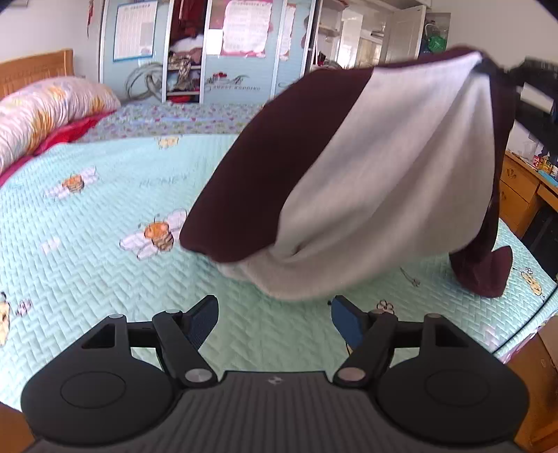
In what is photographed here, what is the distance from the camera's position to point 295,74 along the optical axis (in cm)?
219.2

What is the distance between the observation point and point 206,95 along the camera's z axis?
7.148ft

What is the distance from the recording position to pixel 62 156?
0.690 meters

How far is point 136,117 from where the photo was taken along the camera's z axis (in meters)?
1.139

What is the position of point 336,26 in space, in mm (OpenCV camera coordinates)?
(688, -2349, 2123)

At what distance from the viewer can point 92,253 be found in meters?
0.386

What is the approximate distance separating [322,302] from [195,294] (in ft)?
0.603

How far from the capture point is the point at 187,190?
58.6cm

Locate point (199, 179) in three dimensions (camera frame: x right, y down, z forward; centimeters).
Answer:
(-19.2, -14.7, 63.3)

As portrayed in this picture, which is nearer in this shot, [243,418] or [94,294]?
[243,418]

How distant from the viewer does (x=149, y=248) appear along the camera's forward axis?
418 millimetres

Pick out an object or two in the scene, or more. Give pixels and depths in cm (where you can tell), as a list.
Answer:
- grey-and-maroon sweatshirt (366, 194)
- quilted bee-print bedspread (87, 278): 33.8 cm

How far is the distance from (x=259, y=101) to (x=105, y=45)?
1.727 meters

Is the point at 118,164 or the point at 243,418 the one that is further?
the point at 118,164

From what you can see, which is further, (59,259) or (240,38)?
(240,38)

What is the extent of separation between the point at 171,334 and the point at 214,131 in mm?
1052

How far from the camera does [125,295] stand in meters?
0.331

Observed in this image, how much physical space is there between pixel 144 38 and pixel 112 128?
1.555 m
